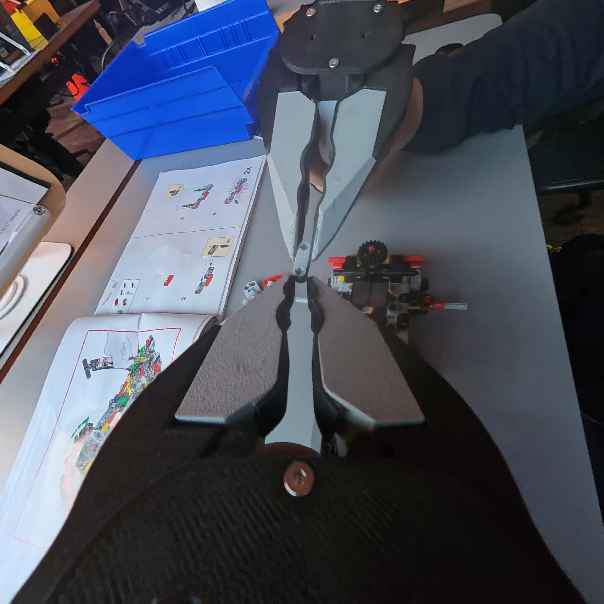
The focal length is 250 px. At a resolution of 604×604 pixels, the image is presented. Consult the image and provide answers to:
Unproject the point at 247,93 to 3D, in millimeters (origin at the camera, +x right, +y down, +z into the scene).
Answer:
(-76, -290, 353)

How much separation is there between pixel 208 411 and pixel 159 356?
21.4cm

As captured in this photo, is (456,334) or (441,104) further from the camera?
(441,104)

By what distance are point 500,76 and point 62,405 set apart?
1.745 ft

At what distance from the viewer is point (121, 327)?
11.11 inches

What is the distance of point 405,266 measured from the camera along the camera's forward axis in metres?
0.18

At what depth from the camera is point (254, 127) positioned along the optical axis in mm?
397

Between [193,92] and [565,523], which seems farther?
[193,92]

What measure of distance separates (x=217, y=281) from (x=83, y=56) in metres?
2.12

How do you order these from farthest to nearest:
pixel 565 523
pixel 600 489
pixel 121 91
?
1. pixel 121 91
2. pixel 600 489
3. pixel 565 523

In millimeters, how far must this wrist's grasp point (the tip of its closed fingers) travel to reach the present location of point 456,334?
133

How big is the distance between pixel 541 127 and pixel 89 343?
0.75m

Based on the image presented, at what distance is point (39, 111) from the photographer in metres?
1.33

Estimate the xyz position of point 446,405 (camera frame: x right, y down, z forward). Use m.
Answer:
(0.039, 0.028, 0.068)

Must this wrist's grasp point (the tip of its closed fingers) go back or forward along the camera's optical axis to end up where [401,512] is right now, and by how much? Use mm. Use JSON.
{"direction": "back", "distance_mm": 107}

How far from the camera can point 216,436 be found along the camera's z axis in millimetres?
61

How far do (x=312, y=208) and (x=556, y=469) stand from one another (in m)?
0.28

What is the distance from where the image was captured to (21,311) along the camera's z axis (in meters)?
0.38

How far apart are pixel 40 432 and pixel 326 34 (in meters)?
0.42

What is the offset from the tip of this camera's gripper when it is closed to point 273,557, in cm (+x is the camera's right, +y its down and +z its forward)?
(-0.4, 5.6, -11.2)

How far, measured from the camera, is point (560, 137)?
10.81 inches

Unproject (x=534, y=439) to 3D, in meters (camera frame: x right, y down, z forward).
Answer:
(0.144, 0.086, 0.157)

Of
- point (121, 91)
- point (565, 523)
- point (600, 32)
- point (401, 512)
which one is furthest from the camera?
point (121, 91)

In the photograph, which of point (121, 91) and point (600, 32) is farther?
point (121, 91)

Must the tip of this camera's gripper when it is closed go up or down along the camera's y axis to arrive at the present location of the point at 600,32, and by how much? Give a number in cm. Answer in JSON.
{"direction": "up", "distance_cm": 20.8}

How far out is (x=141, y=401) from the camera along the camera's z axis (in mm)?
68

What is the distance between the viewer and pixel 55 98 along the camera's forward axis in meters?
3.04
